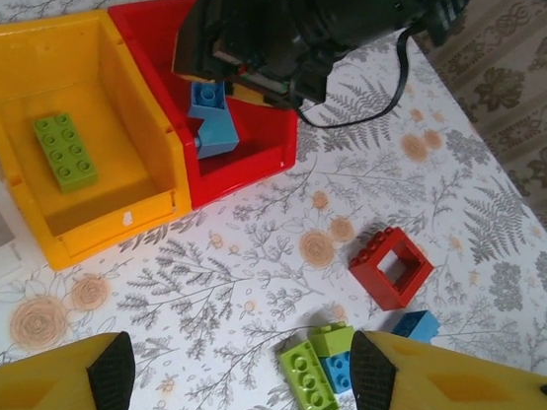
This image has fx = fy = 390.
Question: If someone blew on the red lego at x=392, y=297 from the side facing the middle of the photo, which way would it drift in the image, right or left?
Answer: right

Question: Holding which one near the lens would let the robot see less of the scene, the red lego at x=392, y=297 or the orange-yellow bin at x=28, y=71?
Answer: the orange-yellow bin

